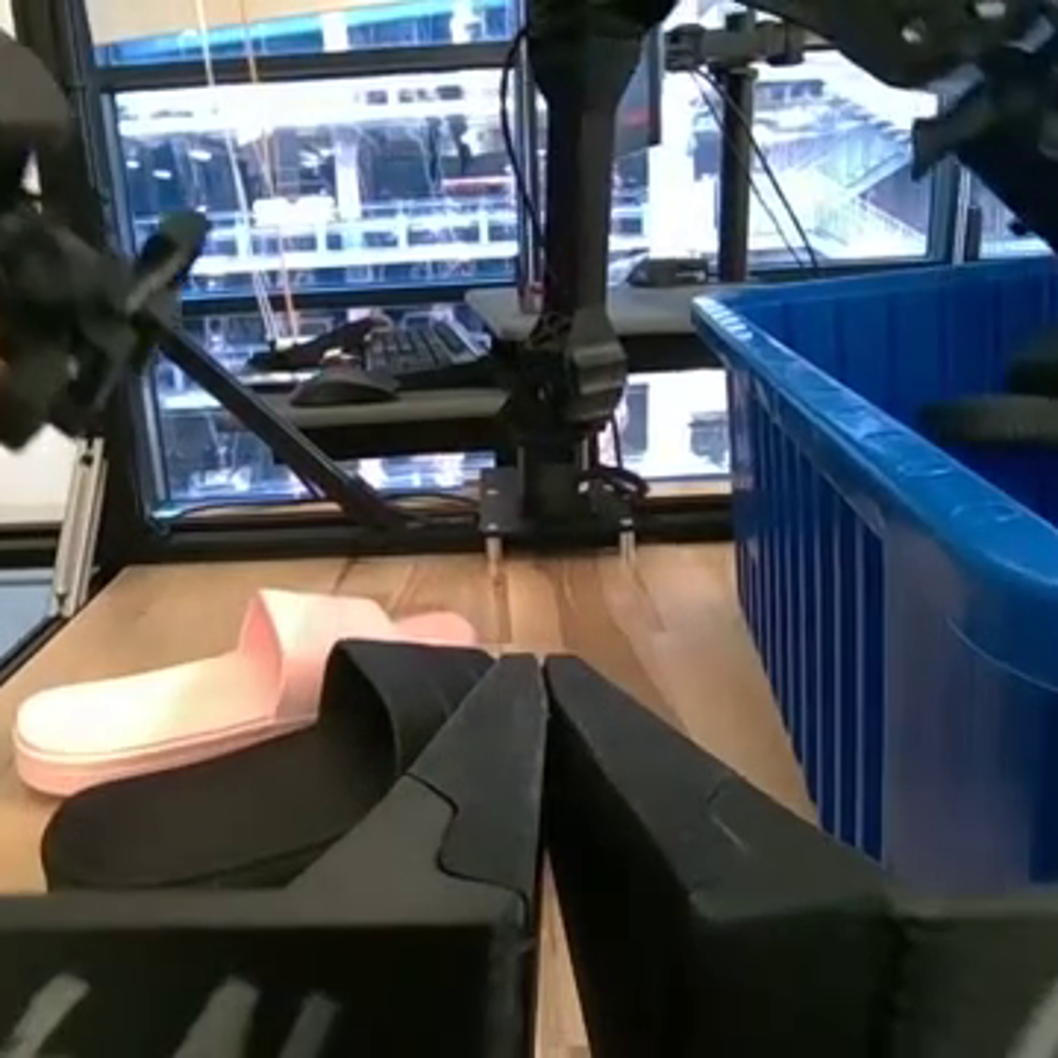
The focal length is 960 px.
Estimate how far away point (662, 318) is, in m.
1.124
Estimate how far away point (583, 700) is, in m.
0.091
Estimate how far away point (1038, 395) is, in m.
0.462
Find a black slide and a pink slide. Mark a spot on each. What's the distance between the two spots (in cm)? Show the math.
Black slide: at (221, 824), depth ≈ 39.1 cm
Pink slide: at (110, 730), depth ≈ 47.8 cm
Offset in the image plane ≈ 8.0 cm
Depth offset = 47.8 - 39.1 = 8.7 cm
Distance = sqrt(offset in the image plane^2 + depth offset^2) = sqrt(8.0^2 + 8.7^2) = 11.8 cm
